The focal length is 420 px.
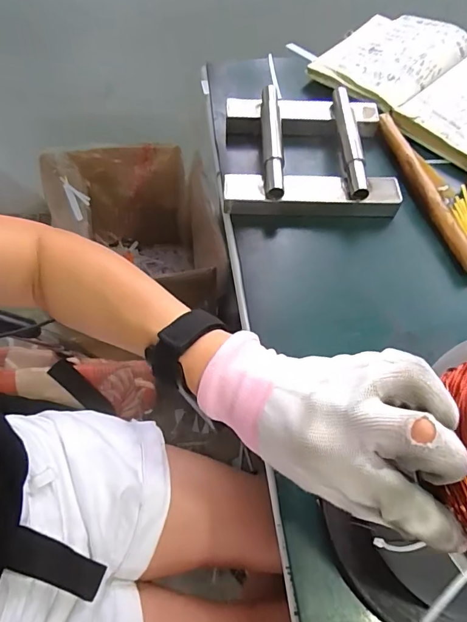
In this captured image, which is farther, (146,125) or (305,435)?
(146,125)

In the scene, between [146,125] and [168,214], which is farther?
[146,125]

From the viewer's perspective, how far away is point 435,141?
53.9 cm

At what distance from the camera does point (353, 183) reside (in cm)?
47.1

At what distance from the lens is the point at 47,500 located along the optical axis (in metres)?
0.40

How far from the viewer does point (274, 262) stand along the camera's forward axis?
0.47 metres

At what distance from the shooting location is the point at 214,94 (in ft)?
1.92

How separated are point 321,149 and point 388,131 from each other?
0.277 ft

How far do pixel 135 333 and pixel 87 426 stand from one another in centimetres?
27.5

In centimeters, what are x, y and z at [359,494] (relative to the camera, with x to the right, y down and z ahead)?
(5.6, 8.2, 18.9)

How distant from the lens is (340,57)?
0.60 metres

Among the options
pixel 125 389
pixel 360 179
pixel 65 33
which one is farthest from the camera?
pixel 65 33

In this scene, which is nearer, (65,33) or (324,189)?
(324,189)

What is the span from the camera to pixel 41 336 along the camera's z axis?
0.59 metres

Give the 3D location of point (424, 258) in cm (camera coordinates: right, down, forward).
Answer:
(21.0, -5.8, 46.5)

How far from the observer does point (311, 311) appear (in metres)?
0.47

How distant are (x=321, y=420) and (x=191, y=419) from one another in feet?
3.08

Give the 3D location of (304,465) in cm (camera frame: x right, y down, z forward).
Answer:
(3.4, 7.4, 20.3)

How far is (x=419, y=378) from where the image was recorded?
0.591 feet

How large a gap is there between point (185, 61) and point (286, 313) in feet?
4.92

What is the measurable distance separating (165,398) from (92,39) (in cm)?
125.6

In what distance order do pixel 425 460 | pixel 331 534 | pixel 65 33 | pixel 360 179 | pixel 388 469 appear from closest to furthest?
pixel 425 460 < pixel 388 469 < pixel 331 534 < pixel 360 179 < pixel 65 33

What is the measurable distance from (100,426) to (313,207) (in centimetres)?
36.7
